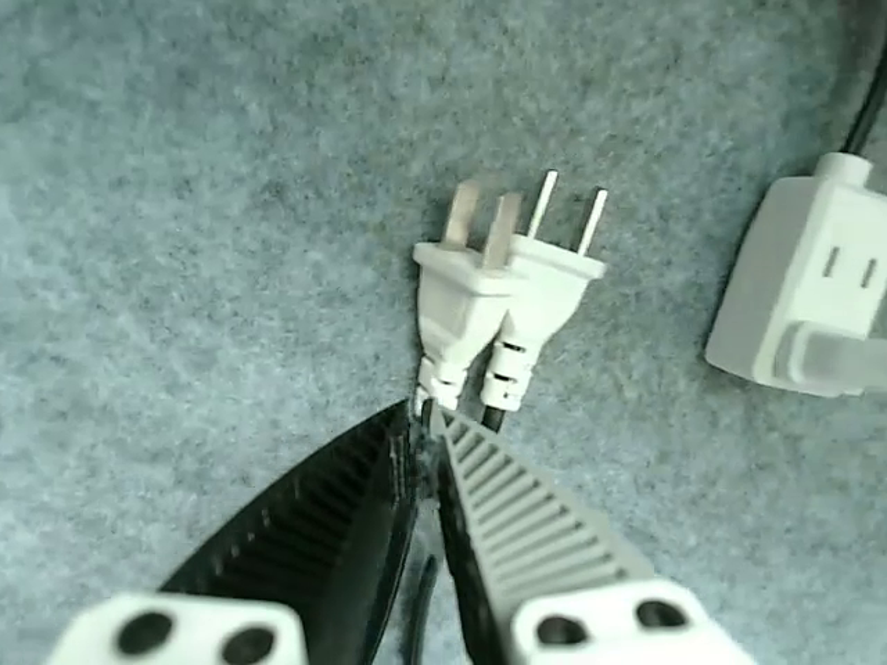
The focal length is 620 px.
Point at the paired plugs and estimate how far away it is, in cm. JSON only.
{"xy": [485, 284], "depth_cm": 12.7}
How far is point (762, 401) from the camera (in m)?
0.167
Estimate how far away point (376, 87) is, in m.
0.128
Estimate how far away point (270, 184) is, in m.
0.128
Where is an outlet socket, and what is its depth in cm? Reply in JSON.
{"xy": [804, 297], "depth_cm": 13.8}
